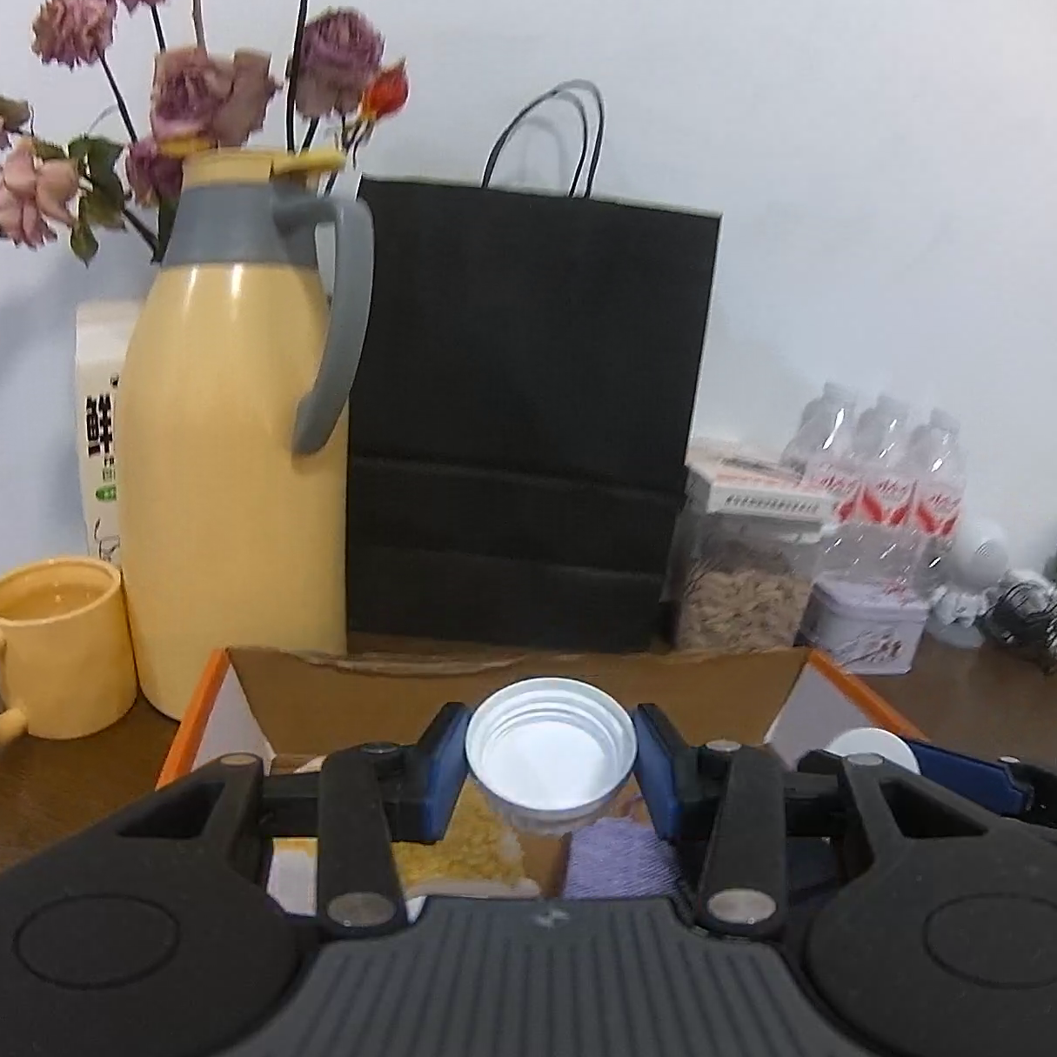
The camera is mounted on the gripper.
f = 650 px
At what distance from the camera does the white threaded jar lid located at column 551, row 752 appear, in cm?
13.3cm

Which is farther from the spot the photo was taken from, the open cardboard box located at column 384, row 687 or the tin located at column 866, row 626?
the tin

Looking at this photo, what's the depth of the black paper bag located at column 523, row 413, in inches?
17.1in

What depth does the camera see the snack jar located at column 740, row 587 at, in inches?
18.4in

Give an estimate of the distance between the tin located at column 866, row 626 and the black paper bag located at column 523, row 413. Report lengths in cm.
31.6cm

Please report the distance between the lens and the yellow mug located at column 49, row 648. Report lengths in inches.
10.4in

